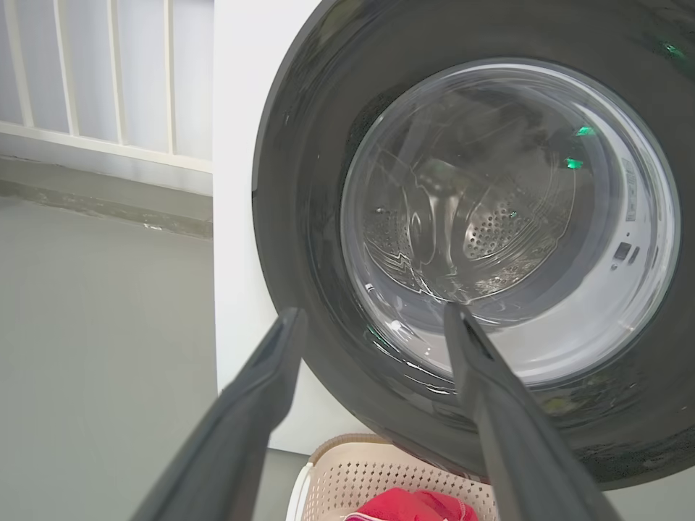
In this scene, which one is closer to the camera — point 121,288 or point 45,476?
point 45,476

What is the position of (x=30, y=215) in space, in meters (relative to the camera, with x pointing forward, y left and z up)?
(1.215, 1.028, 0.145)

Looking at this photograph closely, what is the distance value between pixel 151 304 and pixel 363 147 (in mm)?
750

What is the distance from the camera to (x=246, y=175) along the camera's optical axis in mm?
383

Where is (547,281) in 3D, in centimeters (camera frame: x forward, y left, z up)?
(40.5, -24.0, -2.6)

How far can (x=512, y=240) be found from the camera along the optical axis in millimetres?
401

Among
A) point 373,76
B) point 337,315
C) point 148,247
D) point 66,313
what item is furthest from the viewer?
point 148,247

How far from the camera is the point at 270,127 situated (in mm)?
330

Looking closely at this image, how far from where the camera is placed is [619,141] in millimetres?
315

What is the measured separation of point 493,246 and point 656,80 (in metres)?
0.217

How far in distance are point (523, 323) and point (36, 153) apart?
156.0 centimetres

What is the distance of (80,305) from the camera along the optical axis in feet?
2.808

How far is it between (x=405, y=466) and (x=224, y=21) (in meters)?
0.555

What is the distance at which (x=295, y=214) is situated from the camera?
370 millimetres

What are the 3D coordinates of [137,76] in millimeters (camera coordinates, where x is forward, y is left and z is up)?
(1016, 584, 513)

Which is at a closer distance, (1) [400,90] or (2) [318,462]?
(1) [400,90]

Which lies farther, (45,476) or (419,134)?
(45,476)

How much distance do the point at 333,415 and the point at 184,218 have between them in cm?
90.0

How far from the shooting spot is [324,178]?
36.5 cm

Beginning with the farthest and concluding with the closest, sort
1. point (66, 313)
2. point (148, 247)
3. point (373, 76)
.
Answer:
point (148, 247) → point (66, 313) → point (373, 76)

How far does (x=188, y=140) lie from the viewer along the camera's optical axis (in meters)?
1.091

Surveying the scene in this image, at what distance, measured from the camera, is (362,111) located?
0.334 meters

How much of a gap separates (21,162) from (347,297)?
56.36 inches
